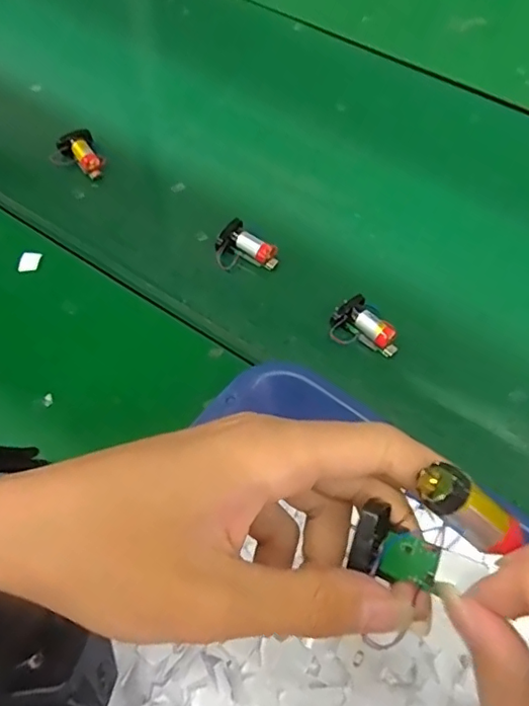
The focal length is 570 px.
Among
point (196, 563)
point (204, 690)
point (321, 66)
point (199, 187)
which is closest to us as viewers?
point (196, 563)

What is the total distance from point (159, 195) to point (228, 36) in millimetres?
264

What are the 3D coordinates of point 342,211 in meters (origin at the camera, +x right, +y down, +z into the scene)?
(0.069, -0.125, 0.502)

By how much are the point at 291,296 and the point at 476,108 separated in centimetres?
30.5

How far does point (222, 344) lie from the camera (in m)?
0.426

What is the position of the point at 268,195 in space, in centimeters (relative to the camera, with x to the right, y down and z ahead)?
(0.4, -14.5, 52.5)

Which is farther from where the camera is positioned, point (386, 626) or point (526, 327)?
point (526, 327)

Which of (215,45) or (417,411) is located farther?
(215,45)

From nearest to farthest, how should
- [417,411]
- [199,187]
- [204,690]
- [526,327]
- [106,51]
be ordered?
[204,690]
[417,411]
[526,327]
[199,187]
[106,51]

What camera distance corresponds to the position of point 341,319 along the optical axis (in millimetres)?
431

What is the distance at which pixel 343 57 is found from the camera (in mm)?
608

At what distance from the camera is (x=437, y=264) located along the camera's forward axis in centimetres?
47.4

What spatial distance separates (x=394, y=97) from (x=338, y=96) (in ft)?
0.190

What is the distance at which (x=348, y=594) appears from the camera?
6.79 inches

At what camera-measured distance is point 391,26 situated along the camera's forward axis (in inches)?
25.84

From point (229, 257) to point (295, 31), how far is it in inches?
13.30

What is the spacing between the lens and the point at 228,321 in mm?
442

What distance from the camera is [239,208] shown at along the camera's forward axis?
51.3cm

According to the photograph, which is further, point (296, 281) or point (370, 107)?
point (370, 107)

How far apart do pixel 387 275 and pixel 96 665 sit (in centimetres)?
35.6

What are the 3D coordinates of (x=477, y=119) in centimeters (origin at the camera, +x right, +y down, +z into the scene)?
(21.5, -23.5, 57.0)

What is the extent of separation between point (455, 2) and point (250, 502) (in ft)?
2.402

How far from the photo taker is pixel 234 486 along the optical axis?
16.0 cm
